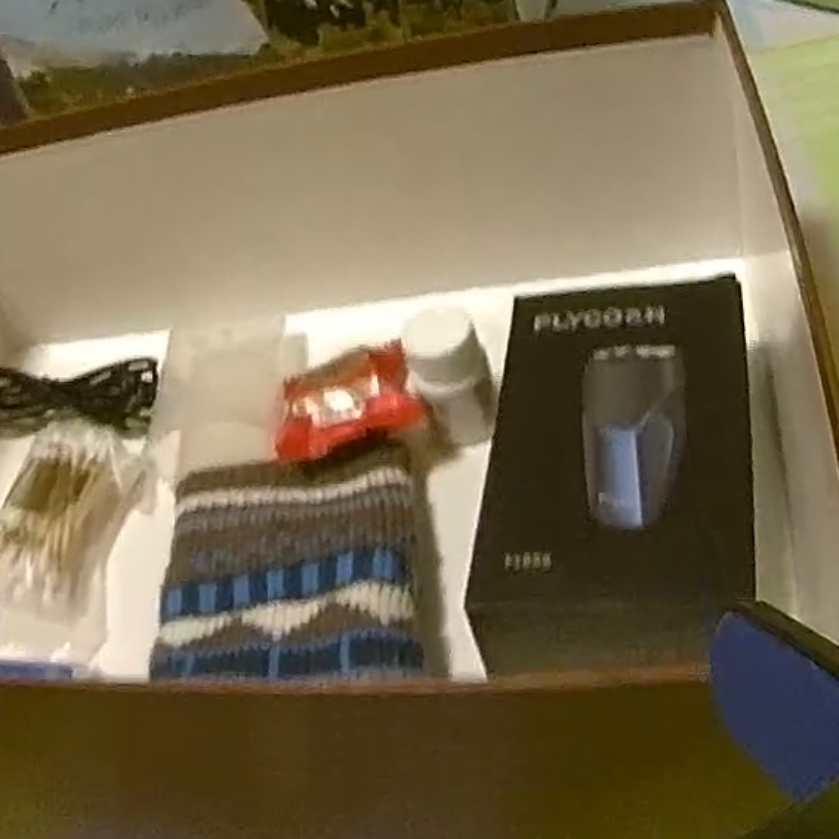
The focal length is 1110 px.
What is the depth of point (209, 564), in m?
0.358
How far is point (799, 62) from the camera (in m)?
0.504
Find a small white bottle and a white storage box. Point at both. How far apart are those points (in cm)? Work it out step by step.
Small white bottle: pixel (447, 366), depth ~ 36.7 cm
White storage box: pixel (489, 166), depth ~ 40.4 cm
Offset in the image plane ~ 7.5 cm
Depth offset = 40.4 - 36.7 = 3.7 cm
Straight-line distance = sqrt(offset in the image plane**2 + depth offset**2) = sqrt(7.5**2 + 3.7**2) = 8.4 cm
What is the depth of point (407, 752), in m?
0.215
